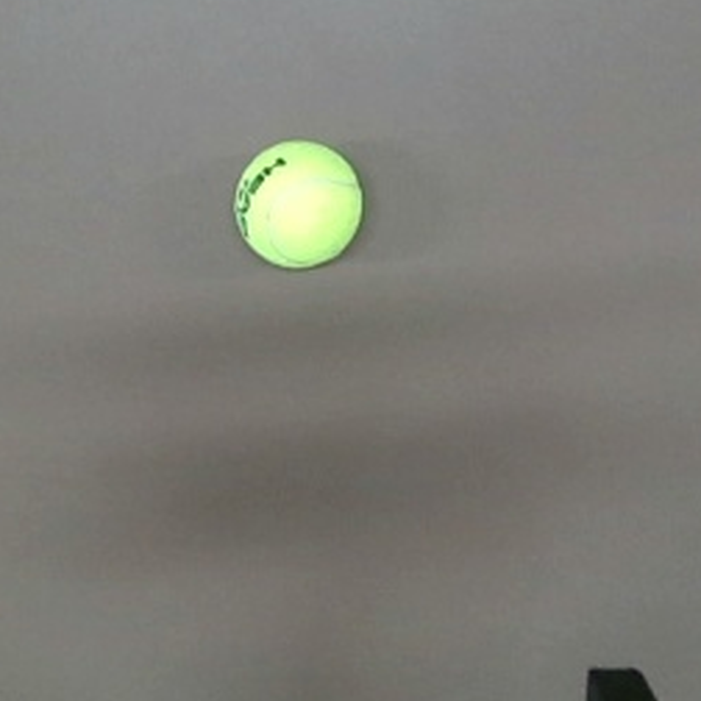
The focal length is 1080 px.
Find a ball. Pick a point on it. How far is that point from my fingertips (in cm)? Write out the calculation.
Where the fingertips would meet: pixel (272, 686), depth ≈ 16.4 cm
Ball: pixel (296, 204), depth ≈ 53.6 cm
Ahead = object depth - fingertip depth = 53.6 - 16.4 = 37.2 cm
Right of the fingertips ≈ -1.1 cm
Down from the fingertips ≈ -9.9 cm
Distance = √(ahead² + right² + down²) = √(37.2² + (-1.1)² + (-9.9)²) = 38.5 cm
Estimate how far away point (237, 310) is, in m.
0.60
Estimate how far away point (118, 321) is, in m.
0.60
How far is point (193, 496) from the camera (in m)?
0.62
